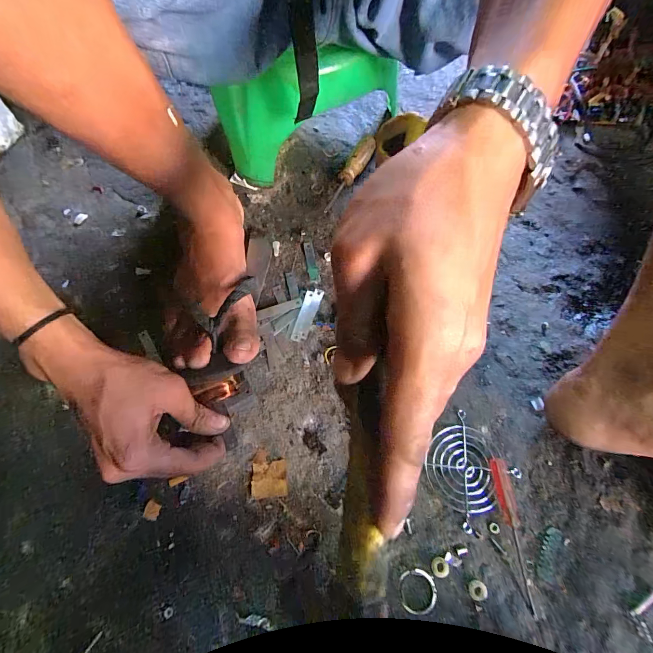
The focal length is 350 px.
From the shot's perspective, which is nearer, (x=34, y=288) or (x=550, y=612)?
(x=34, y=288)

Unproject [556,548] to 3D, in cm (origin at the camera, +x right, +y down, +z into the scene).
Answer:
(20.1, 19.4, 30.8)

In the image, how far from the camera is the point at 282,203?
497mm

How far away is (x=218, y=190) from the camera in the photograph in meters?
0.352

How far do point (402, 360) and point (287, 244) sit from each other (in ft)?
1.172

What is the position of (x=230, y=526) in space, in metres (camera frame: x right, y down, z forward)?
(-0.086, 0.180, 0.317)

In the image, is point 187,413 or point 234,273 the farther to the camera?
point 234,273

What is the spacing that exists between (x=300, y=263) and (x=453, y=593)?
0.363 m

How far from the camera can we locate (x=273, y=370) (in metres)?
0.382

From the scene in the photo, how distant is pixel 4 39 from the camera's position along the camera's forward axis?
16.0 cm

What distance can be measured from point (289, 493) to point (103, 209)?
0.461 meters

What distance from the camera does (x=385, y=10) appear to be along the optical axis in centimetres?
33.7

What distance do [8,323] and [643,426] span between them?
476 millimetres

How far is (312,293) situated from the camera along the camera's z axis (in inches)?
16.53

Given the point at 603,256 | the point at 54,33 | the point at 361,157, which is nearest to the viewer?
the point at 54,33

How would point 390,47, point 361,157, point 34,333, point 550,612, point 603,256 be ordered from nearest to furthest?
point 34,333 → point 550,612 → point 390,47 → point 603,256 → point 361,157

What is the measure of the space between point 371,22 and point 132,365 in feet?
1.264

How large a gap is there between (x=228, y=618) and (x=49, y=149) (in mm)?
670

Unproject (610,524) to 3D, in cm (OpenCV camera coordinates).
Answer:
(25.2, 17.6, 31.2)

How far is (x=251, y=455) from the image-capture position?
1.127 ft

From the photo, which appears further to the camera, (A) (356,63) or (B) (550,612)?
(A) (356,63)

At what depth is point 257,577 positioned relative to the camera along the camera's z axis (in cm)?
29.6

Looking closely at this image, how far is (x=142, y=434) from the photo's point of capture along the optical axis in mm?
258
